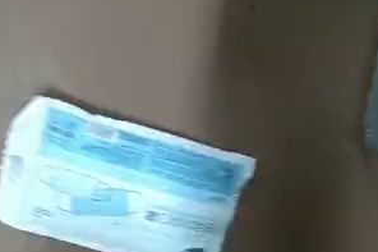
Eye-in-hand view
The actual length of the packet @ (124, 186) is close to 25cm.
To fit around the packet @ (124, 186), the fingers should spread 14cm.
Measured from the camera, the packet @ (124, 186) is 50cm away.
